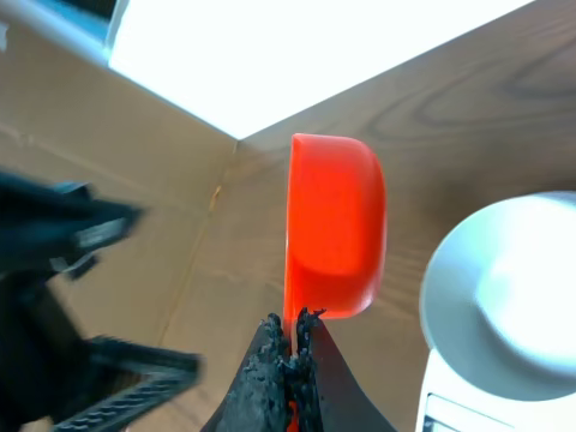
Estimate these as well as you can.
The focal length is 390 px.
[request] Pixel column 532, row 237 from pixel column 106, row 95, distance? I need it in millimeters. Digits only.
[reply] 858
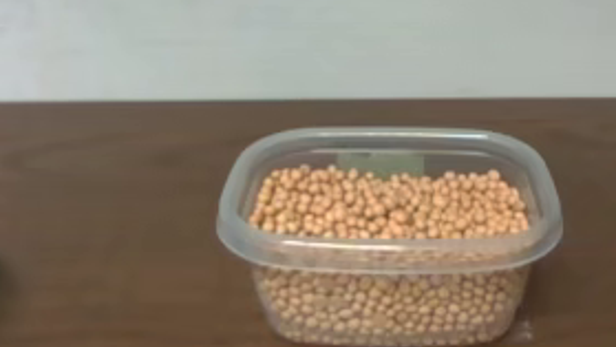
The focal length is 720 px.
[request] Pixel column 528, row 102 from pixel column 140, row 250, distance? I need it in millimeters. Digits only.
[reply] 339
